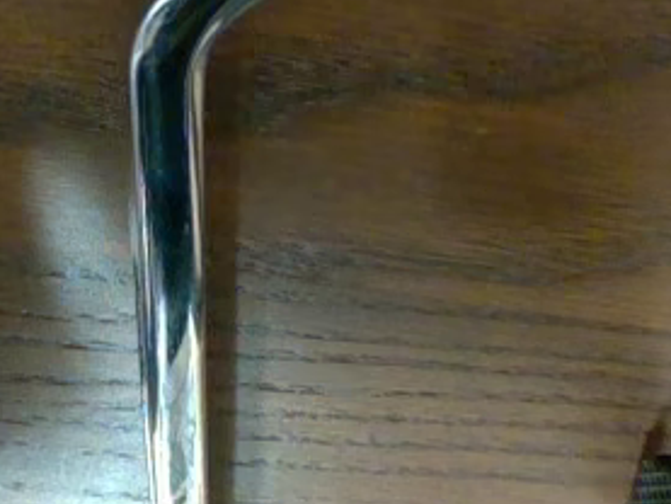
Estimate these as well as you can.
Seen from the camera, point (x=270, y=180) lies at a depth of 7.6 cm.
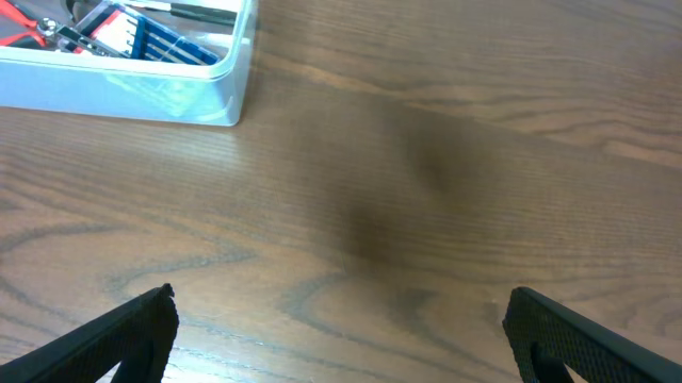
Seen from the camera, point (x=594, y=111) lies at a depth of 38.4 cm.
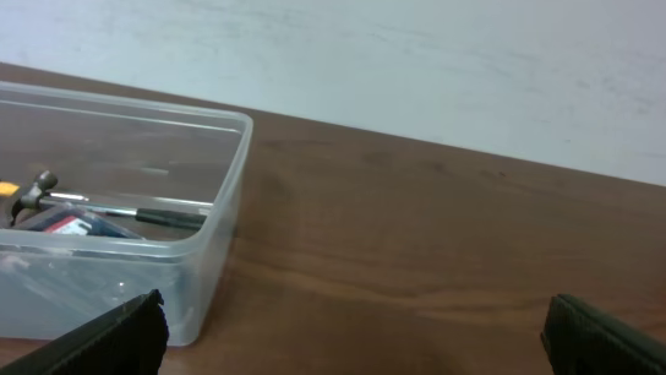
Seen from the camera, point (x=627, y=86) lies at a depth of 51.7 cm.
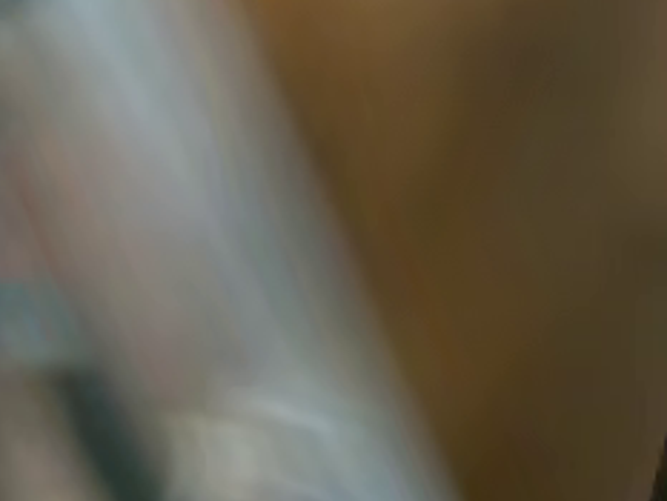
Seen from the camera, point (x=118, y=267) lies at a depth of 26.0 cm.
